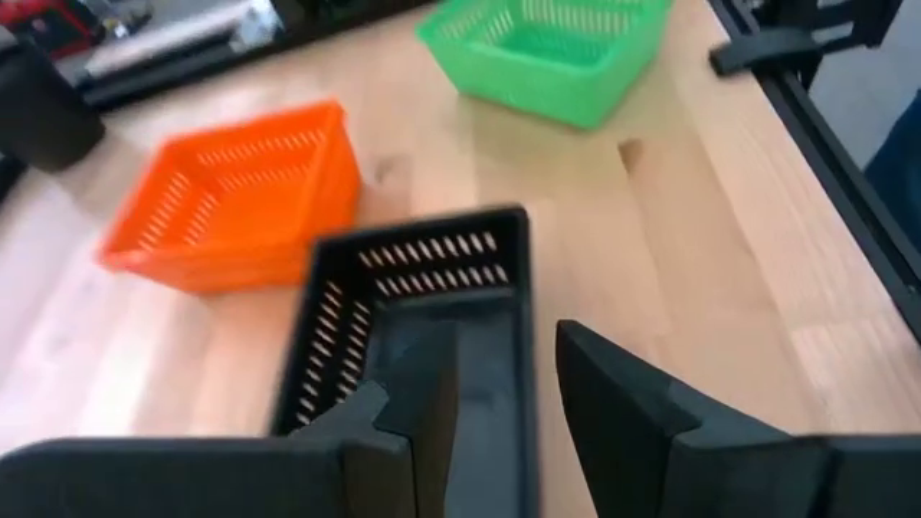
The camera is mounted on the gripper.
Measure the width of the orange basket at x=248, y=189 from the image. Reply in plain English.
Side to side, the width of the orange basket at x=248, y=189 is about 0.166 meters.

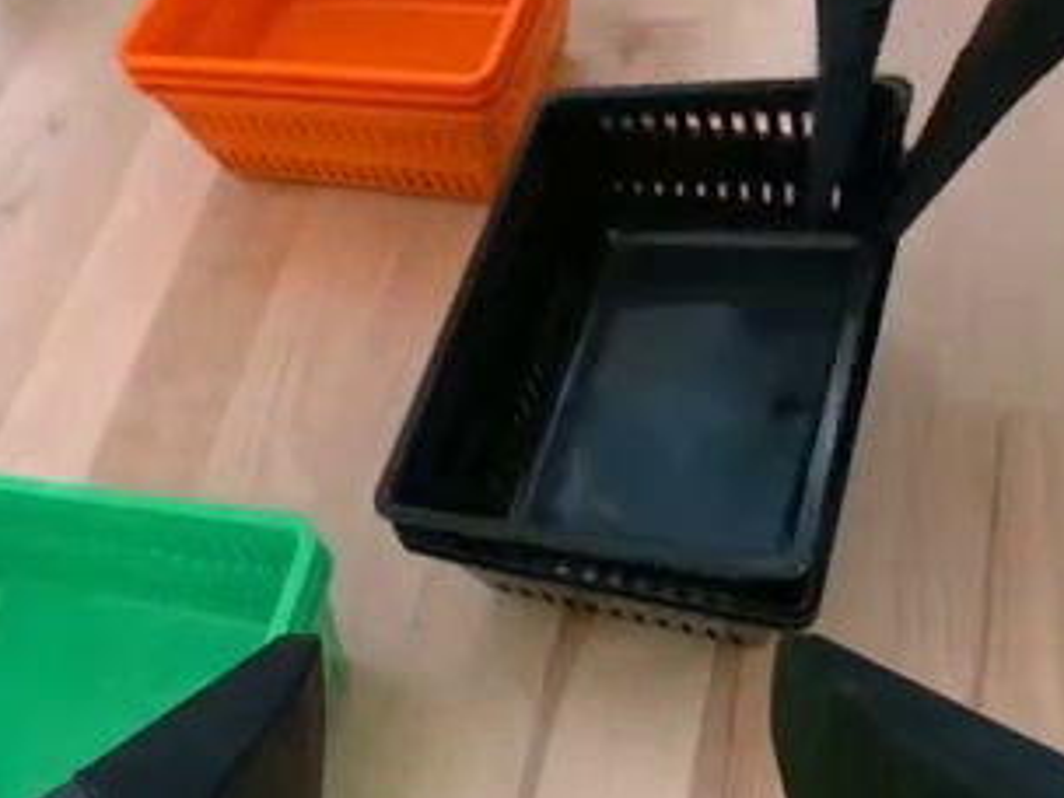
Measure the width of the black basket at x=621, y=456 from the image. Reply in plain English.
Side to side, the width of the black basket at x=621, y=456 is about 0.116 meters.

